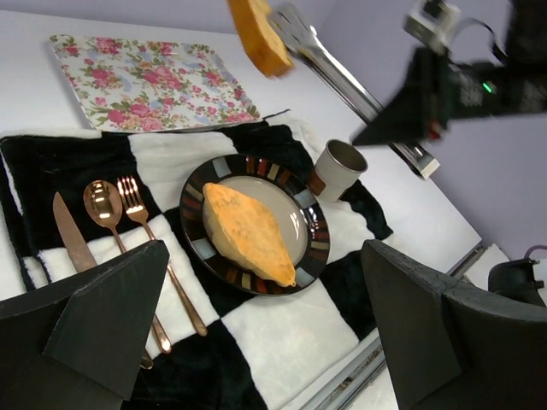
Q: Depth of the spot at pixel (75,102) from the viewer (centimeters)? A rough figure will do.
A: It's about 46 cm away.
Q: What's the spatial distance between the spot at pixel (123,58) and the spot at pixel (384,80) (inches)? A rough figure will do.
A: The distance is about 24 in.
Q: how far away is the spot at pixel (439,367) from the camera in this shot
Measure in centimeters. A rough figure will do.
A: 8 cm, roughly.
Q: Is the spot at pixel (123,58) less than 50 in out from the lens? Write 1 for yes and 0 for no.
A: 1
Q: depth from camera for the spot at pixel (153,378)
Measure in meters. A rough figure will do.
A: Close to 0.31 m.
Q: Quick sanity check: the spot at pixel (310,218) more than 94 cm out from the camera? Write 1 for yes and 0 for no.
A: 0
